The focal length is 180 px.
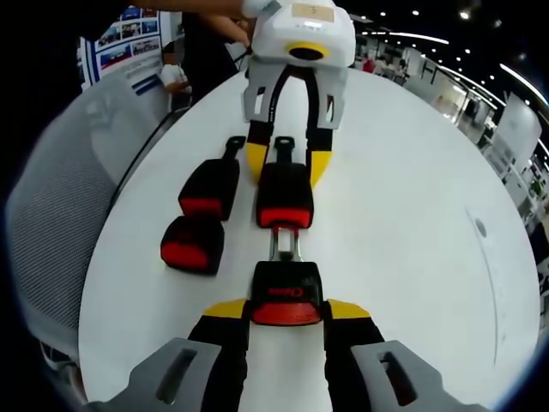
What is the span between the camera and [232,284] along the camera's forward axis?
140 mm

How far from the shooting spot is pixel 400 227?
0.581 ft

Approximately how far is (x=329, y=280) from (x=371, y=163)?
0.191m

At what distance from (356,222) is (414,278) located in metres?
0.090

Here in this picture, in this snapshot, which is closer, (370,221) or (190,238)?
(190,238)

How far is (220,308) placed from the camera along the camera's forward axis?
0.282ft

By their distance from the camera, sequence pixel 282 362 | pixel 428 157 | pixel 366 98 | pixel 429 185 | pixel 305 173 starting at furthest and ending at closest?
pixel 366 98
pixel 428 157
pixel 429 185
pixel 305 173
pixel 282 362

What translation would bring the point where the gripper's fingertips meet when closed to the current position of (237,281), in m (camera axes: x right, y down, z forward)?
(-0.040, -0.005, 0.017)

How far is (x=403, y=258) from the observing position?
154 millimetres

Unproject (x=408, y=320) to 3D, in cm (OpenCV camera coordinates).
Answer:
(11.9, 10.0, 11.6)

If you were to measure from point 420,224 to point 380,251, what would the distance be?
0.083m

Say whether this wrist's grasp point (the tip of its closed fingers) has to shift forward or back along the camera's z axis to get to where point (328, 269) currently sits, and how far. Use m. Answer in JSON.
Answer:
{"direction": "forward", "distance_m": 0.024}

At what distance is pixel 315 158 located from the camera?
174 mm

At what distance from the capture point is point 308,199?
0.156m

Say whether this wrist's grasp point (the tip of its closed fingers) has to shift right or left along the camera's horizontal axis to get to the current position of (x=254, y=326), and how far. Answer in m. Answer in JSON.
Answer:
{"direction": "left", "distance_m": 0.024}

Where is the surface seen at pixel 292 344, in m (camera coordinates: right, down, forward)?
(0.009, 0.100, 0.112)

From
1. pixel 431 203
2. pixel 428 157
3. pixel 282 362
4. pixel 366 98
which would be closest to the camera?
pixel 282 362

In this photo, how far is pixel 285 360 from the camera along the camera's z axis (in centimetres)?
10.4

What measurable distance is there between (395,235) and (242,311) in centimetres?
17.2

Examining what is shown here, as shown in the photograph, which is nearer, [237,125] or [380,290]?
[380,290]

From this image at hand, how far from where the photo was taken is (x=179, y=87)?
1155 millimetres

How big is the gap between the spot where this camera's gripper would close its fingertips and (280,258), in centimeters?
3.3

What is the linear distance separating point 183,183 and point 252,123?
0.399 ft

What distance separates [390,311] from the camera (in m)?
0.124

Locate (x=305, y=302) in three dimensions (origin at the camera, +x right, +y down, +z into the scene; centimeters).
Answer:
(1.6, 5.7, 10.5)

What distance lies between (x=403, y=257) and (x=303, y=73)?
0.211 m

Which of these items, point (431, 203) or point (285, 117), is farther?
point (285, 117)
